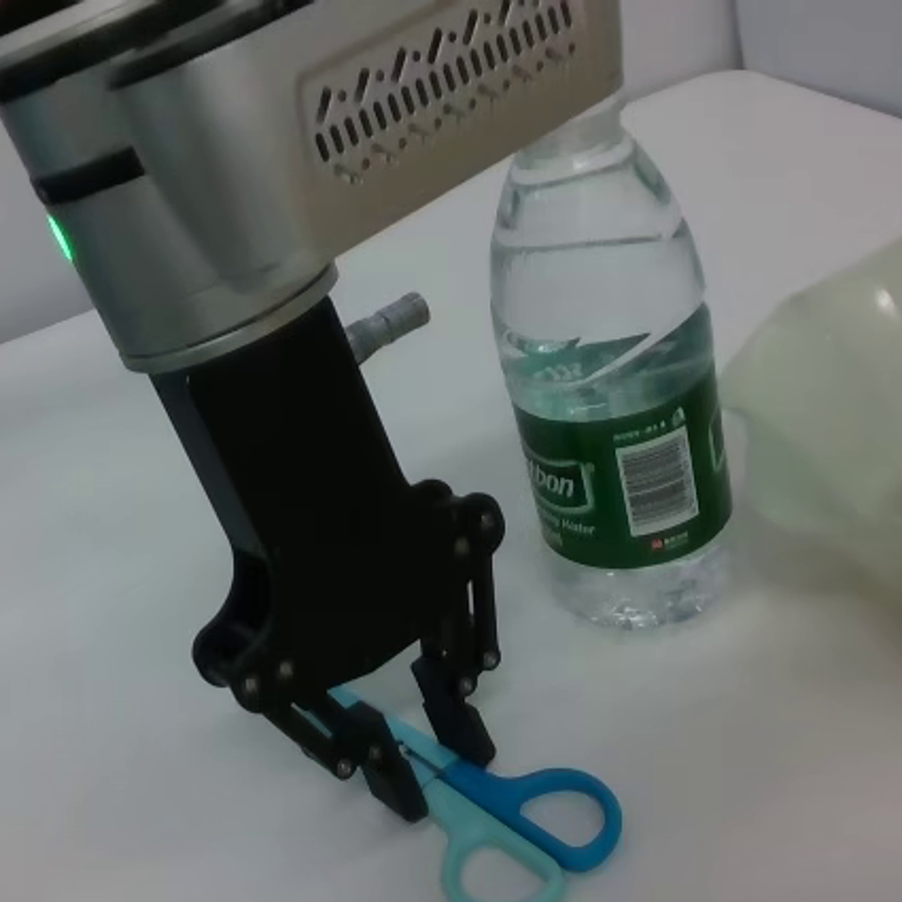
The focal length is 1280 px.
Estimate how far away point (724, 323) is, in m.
0.55
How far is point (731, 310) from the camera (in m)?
0.56
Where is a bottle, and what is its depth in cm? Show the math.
Location: (599, 285)
Opposite edges: (509, 389), (712, 345)
Apparent size = √((712 − 509)² + (389 − 345)²) = 208 px
Physical size ≈ 5.7 cm
Depth = focal length × physical size / apparent size = 1280 × 5.7 / 208 = 35.1 cm
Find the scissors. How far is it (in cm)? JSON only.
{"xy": [476, 805], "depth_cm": 35.5}
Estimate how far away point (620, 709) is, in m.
0.38
